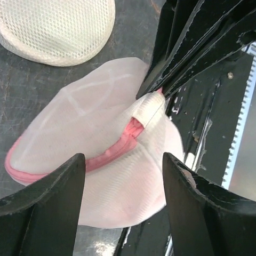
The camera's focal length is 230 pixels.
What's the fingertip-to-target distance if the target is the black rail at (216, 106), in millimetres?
282
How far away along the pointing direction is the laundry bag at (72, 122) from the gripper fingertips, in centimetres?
3.7
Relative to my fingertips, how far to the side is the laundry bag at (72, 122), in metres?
left by 0.039
